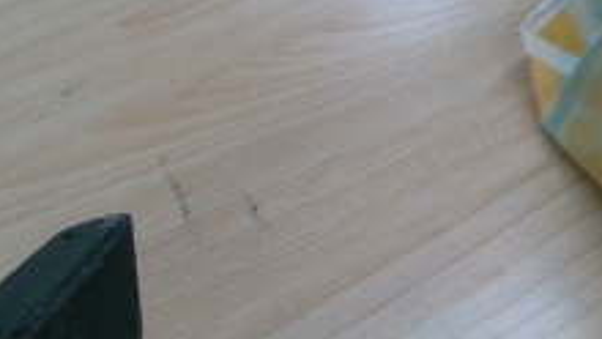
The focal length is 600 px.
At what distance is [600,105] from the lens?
0.598 ft

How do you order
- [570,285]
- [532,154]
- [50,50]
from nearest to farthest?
[570,285] → [532,154] → [50,50]

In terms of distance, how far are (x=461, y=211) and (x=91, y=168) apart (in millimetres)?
133

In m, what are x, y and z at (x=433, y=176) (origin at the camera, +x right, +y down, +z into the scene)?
(0.045, 0.003, 0.202)

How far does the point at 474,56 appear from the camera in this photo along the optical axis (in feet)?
0.766

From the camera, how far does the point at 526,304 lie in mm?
172

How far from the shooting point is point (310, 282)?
0.602ft

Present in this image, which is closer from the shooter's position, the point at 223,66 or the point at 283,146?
the point at 283,146

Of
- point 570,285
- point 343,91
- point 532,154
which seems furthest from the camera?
point 343,91

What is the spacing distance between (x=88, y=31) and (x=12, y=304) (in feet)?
0.717

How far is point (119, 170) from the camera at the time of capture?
21.8cm

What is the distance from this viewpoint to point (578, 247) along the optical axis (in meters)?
0.181

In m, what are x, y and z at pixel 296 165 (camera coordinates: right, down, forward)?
(-0.001, -0.001, 0.211)

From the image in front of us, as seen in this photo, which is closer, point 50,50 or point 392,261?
point 392,261

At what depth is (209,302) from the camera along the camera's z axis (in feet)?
0.601

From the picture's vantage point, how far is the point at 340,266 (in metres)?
0.186

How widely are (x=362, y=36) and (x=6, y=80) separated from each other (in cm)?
15.0

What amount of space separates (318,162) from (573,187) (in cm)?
8.6

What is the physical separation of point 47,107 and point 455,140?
0.159 meters

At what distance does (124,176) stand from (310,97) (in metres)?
0.075

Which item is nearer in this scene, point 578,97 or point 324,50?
point 578,97

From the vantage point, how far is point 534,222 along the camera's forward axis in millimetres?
188

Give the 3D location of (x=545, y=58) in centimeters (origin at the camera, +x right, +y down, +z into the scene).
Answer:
(8.8, -3.9, 21.3)
